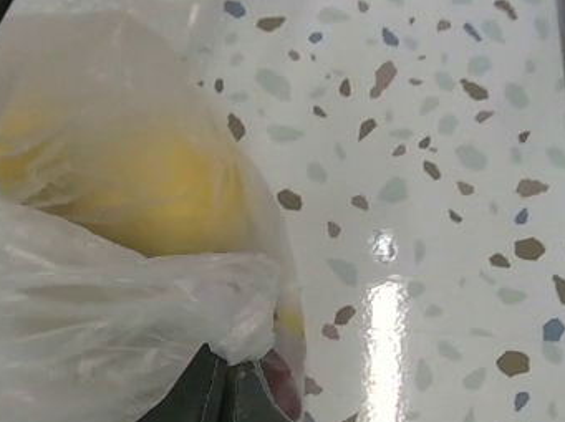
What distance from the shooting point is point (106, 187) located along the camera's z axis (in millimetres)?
297

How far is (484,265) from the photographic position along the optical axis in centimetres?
37.9

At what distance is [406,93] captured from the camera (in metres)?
0.422

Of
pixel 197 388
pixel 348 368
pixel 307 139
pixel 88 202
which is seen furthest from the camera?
pixel 307 139

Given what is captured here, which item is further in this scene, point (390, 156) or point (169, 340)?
point (390, 156)

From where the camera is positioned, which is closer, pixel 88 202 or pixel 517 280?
pixel 88 202

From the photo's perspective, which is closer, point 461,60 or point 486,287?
point 486,287

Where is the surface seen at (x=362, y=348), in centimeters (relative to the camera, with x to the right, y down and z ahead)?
(4.4, 7.6, 35.3)

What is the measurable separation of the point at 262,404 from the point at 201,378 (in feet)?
0.061

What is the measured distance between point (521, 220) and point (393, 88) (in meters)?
0.115

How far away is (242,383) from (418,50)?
362 mm

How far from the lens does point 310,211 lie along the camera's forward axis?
1.253ft

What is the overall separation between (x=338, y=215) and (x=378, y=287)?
0.158 feet

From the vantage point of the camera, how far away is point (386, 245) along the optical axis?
37.8 cm

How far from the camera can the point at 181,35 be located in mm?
417

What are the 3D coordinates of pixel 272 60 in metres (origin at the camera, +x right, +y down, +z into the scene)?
(-0.007, -0.096, 0.422)

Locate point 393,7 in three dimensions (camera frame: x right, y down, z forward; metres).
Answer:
(0.075, -0.137, 0.448)

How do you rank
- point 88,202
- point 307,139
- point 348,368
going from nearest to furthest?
point 88,202 → point 348,368 → point 307,139

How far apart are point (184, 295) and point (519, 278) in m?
0.271

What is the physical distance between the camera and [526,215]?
0.395m

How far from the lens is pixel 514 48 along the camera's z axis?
0.445 metres

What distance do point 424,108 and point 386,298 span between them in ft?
0.428

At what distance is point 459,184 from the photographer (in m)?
0.399
